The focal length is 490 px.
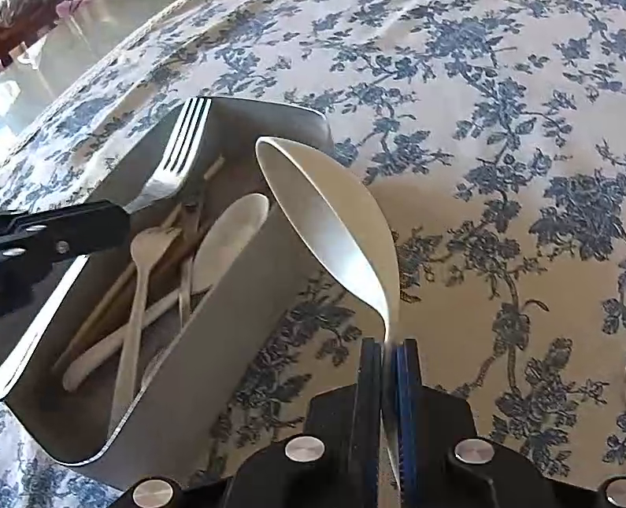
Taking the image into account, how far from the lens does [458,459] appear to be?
0.08 meters

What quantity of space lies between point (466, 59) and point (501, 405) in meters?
0.27

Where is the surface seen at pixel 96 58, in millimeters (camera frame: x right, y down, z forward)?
(-298, -253, 566)

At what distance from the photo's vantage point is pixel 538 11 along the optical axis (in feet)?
1.22

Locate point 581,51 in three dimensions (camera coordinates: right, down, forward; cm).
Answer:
(20.9, -16.2, 31.8)

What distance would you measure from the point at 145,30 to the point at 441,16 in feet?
1.28

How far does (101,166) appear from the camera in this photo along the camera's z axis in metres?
0.38

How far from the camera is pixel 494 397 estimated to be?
188 millimetres

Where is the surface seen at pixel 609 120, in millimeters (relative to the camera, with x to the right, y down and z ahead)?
(191, -87, 265)

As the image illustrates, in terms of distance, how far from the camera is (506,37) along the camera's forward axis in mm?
351

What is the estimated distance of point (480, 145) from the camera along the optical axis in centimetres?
27.9

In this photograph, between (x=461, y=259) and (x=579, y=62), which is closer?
(x=461, y=259)

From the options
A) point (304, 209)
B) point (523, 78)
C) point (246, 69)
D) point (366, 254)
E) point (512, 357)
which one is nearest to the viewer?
point (366, 254)

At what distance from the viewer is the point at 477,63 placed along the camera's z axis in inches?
13.16

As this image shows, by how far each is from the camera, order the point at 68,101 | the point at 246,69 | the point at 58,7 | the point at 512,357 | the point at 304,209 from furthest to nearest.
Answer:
the point at 58,7 → the point at 68,101 → the point at 246,69 → the point at 512,357 → the point at 304,209

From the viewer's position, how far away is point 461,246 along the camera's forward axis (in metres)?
0.24

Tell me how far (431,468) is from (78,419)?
0.23 metres

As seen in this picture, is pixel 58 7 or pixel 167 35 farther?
pixel 58 7

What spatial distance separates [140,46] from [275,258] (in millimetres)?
458

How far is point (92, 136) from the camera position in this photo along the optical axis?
0.42 metres

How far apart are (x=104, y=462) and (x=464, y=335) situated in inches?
6.42

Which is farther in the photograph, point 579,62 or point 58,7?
point 58,7

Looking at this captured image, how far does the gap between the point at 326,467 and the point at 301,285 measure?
0.17m
